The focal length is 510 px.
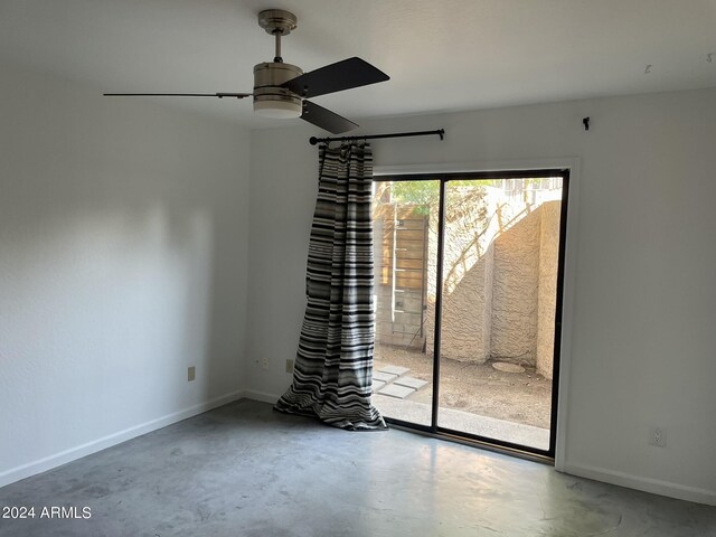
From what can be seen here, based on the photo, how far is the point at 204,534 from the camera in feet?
8.09

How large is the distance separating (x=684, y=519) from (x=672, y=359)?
0.86 meters

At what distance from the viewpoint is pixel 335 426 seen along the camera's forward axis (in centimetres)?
388

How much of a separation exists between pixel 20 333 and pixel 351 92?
8.00ft

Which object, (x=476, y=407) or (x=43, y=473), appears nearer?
(x=43, y=473)

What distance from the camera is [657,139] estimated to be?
2975 mm

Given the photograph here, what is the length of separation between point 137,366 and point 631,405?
3.30 metres

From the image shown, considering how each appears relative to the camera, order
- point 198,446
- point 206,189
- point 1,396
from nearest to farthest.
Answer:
point 1,396
point 198,446
point 206,189

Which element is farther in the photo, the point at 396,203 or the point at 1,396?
the point at 396,203

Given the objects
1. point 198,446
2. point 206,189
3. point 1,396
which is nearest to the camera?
point 1,396

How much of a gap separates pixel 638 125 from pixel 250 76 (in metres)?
2.32

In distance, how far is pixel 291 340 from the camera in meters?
4.37

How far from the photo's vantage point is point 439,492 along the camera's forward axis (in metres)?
2.92

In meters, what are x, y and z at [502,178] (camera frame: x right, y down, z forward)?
(1.02, -0.63, 3.54)

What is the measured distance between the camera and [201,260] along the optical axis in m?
4.11

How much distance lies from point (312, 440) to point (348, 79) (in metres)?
2.63

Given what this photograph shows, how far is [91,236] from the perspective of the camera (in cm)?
327

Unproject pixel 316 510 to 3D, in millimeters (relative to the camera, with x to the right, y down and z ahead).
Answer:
(-224, 1295, 2701)

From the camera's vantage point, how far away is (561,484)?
308 centimetres

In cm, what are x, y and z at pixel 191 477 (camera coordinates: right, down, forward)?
(-100, 126, 304)

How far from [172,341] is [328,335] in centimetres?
120

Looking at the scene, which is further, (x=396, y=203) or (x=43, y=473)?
(x=396, y=203)

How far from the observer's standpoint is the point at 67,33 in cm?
232
